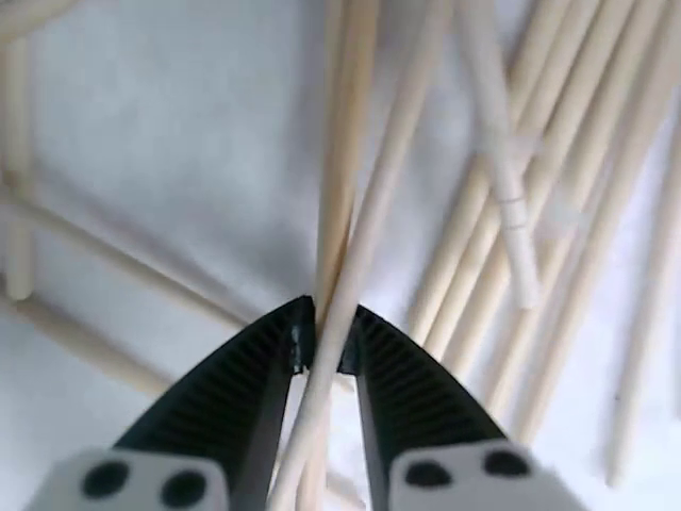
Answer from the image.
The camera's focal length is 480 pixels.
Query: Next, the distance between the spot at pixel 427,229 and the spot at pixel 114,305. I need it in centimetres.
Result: 8 centimetres
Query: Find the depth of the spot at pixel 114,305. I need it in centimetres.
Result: 12 centimetres
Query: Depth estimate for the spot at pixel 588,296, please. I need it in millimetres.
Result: 125 millimetres
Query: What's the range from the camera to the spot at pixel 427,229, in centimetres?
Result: 12 centimetres
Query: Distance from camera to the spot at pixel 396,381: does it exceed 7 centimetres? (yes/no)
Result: yes
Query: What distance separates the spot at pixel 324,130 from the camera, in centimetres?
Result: 11 centimetres
